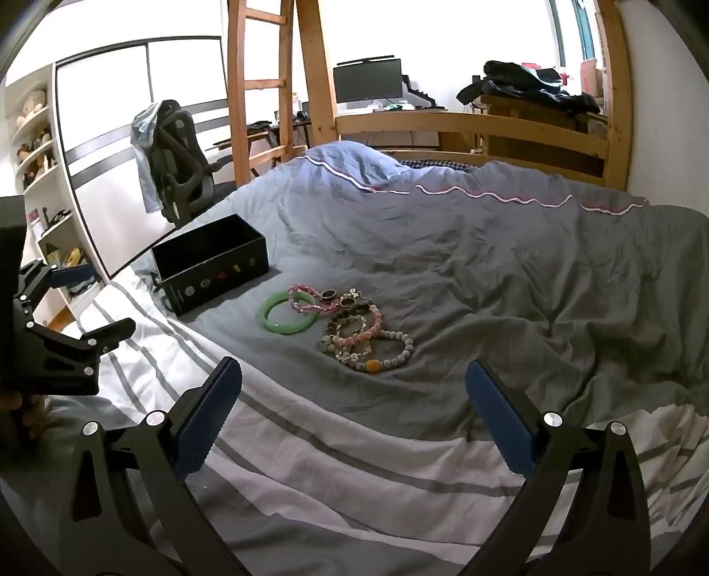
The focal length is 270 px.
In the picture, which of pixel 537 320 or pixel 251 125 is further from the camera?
pixel 251 125

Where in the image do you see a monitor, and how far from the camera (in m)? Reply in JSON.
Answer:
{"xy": [367, 82], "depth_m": 1.582}

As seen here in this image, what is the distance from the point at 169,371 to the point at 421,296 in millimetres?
318

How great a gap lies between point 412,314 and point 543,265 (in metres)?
0.202

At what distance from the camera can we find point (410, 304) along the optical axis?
0.319 meters

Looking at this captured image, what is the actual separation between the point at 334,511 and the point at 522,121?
1.000m

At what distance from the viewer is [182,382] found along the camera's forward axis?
0.248m

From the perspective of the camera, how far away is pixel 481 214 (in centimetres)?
44.4

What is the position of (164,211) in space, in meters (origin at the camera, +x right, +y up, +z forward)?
(-1.187, 0.472, 1.358)

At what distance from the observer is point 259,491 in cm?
13.4

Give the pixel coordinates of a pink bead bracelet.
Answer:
(305, 299)

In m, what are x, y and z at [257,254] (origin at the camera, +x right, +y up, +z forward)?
(-0.150, 0.051, 0.404)

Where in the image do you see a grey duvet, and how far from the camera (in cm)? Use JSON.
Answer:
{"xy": [488, 266], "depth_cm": 33.3}

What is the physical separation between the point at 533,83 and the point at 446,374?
3.654ft

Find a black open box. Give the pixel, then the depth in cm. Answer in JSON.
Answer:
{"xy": [213, 262], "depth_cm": 35.1}

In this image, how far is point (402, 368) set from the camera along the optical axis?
0.253 metres

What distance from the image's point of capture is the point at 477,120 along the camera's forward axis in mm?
698

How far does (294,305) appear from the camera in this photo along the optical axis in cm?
34.7

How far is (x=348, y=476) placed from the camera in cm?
17.3

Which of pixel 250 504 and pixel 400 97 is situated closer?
pixel 250 504

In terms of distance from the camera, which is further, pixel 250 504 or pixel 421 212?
pixel 421 212
